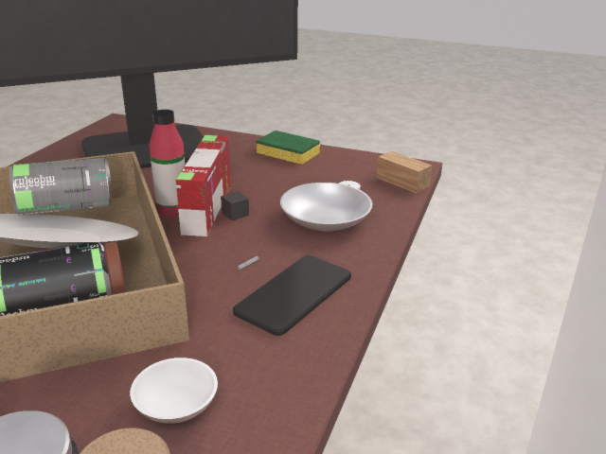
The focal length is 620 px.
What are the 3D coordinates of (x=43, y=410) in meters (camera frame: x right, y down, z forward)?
(-0.247, 0.174, 0.589)

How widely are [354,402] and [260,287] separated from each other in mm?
835

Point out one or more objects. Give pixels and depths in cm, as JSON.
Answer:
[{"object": "jar", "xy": [59, 276], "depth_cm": 65.5}, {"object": "block", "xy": [235, 205], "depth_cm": 91.1}, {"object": "monitor", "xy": [139, 50], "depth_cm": 106.6}, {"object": "plate", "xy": [59, 231], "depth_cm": 79.2}]

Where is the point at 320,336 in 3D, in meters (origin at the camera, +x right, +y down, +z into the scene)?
(0.019, 0.122, 0.690)

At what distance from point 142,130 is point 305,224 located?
442mm

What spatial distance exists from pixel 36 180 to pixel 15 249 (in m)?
0.110

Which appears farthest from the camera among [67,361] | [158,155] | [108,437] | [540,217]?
[540,217]

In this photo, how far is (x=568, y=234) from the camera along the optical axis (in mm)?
2232

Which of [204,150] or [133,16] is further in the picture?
[133,16]

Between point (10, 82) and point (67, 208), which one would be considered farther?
point (10, 82)

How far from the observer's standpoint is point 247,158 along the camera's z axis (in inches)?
44.38

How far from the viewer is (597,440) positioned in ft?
2.296

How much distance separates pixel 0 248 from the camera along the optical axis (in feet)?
2.748

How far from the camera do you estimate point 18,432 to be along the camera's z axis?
432 mm

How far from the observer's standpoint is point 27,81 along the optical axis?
1019 millimetres

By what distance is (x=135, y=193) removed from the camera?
0.981 m

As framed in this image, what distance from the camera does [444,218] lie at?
7.627ft

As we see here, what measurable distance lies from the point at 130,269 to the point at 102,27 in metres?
0.460
